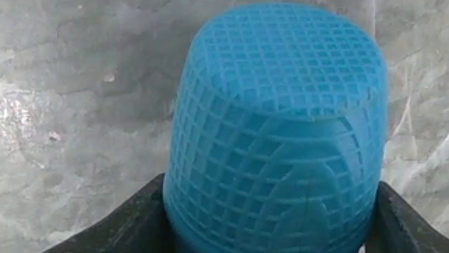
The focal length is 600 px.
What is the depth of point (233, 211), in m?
0.115
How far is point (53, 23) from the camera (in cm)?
14.7
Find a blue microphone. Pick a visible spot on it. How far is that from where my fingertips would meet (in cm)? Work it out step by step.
Where the fingertips would meet: pixel (277, 191), depth: about 14.9 cm
Blue microphone: pixel (272, 175), depth: about 10.9 cm
Forward = object depth - fingertip depth = 10.9 - 14.9 = -4.0 cm
Right of the fingertips: about 0.1 cm
Down from the fingertips: about -0.7 cm
Distance = sqrt(forward^2 + right^2 + down^2) = sqrt((-4.0)^2 + 0.1^2 + (-0.7)^2) = 4.1 cm
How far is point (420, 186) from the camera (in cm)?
20.9
